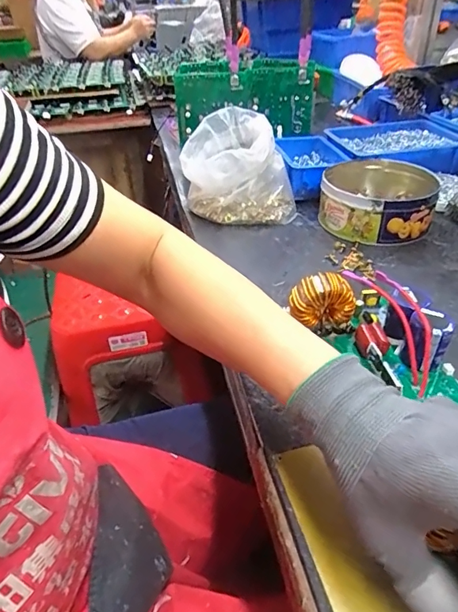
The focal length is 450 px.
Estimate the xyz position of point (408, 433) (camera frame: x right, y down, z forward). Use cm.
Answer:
(9.1, 6.4, 22.9)

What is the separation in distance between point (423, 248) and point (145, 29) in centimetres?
210.5

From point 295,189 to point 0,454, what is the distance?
0.580 metres

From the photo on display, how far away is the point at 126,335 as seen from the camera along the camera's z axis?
938mm

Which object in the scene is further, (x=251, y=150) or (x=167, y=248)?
(x=251, y=150)

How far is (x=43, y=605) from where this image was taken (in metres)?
0.297

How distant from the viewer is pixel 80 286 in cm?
103.8

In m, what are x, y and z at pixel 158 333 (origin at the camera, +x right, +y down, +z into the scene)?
(-0.150, 0.058, 0.962)

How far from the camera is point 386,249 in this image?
580 mm

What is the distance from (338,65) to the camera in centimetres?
124.5

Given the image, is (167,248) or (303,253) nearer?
(167,248)

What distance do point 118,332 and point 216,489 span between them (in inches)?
20.06

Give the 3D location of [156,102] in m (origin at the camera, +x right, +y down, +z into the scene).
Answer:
(-0.205, -0.574, 1.277)

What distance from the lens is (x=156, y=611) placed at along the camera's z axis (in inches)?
16.40

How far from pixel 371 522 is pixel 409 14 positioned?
128.6 cm

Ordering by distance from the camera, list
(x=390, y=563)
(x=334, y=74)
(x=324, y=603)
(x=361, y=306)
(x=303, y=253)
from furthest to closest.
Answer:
(x=334, y=74), (x=303, y=253), (x=361, y=306), (x=324, y=603), (x=390, y=563)

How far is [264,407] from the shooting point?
374 millimetres

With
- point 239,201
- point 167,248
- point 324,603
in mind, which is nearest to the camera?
point 324,603

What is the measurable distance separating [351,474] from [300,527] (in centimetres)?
7.5

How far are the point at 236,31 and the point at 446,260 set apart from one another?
1.311m

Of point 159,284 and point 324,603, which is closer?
point 324,603

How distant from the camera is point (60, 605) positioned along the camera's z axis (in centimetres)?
32.4

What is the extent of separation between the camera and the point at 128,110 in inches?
51.82
